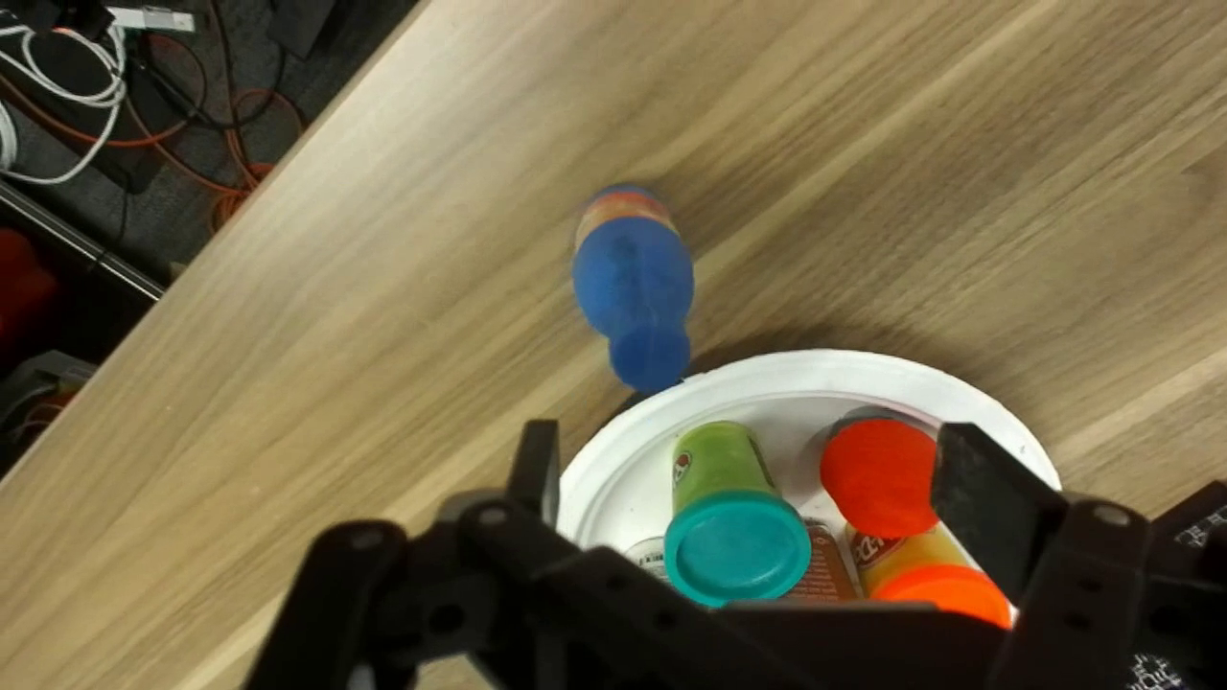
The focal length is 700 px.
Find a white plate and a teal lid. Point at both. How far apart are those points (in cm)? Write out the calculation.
White plate: at (786, 391), depth ≈ 25.7 cm
Teal lid: at (734, 538), depth ≈ 24.4 cm
Difference across the image ≈ 5.4 cm
Depth difference = 25.7 − 24.4 = 1.3 cm
Distance = √(difference across the image² + depth difference²) = √(5.4² + 1.3²) = 5.6 cm
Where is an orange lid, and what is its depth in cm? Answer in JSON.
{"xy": [952, 586], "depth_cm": 25.1}
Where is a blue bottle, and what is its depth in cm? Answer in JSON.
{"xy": [633, 269], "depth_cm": 17.4}
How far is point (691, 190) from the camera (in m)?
0.24
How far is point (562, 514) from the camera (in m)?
0.28
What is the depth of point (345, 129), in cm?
23.2
